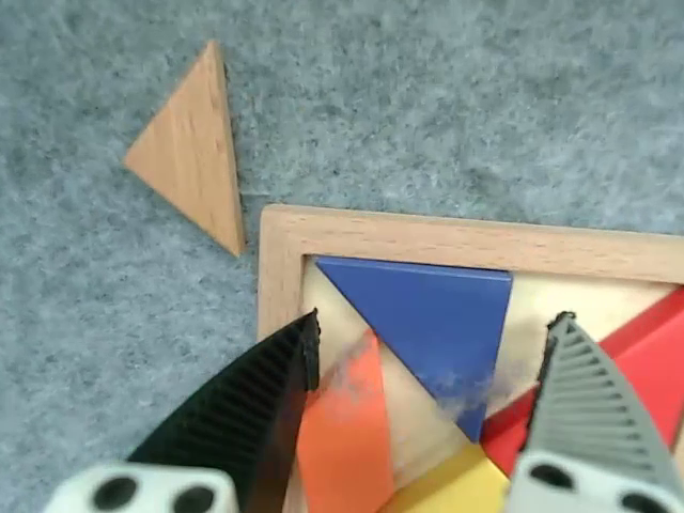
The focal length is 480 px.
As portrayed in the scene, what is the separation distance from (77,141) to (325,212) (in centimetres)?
6.2

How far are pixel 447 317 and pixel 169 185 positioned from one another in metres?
0.07

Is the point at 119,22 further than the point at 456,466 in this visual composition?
No

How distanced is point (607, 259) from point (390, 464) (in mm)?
76

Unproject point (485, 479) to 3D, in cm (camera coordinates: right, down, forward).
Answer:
(3.8, 5.9, 12.9)

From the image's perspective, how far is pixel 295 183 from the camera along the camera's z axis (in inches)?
4.65

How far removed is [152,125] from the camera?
0.11 metres

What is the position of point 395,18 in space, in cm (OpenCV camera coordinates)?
(1.2, -5.3, 10.7)

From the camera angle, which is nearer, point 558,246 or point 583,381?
point 583,381

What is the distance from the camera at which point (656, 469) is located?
0.07 meters

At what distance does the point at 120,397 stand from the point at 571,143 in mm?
136

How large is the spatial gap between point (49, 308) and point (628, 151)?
0.494ft

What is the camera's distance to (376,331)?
0.398ft

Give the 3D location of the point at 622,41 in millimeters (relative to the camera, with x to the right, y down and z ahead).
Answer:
(62, -48, 106)

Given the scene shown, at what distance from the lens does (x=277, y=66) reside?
111 millimetres

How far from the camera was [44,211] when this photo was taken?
0.400 feet

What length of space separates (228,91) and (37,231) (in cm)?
6.1

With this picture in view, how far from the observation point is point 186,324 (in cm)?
13.0

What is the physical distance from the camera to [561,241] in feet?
0.38

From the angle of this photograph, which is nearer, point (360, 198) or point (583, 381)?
point (583, 381)

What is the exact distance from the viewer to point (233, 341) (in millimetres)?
131
